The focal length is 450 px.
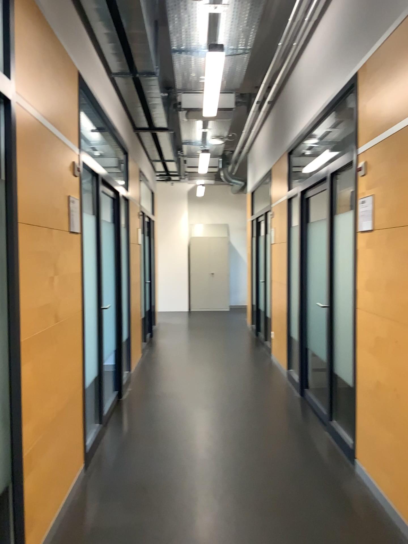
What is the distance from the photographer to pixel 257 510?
8.33ft

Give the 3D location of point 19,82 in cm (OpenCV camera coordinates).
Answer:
(-78, -79, 191)

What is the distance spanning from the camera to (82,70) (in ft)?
10.2

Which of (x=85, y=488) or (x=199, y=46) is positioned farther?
(x=199, y=46)

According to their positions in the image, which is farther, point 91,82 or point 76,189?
point 91,82

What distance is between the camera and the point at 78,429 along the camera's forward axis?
9.27ft

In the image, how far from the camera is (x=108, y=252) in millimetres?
4074

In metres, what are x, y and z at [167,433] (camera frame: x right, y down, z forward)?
(-0.29, 1.29, 3.59)

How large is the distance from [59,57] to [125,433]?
2725 millimetres

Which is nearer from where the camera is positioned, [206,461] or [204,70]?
[206,461]

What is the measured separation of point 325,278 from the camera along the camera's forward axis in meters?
3.65

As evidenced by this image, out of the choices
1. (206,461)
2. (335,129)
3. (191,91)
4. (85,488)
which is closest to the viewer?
(85,488)

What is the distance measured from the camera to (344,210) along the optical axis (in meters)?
3.20

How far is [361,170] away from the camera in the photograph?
9.19 feet

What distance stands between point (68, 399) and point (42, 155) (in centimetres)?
138

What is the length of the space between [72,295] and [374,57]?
2269 millimetres

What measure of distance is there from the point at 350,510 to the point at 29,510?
5.57 feet

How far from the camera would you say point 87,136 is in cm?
329

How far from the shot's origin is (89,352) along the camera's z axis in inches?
130

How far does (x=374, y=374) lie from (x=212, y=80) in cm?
332

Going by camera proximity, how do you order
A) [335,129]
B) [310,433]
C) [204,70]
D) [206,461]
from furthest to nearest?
[204,70]
[310,433]
[335,129]
[206,461]

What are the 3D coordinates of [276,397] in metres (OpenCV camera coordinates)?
(0.71, 1.25, 4.48)

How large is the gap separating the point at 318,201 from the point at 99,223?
1.84 metres
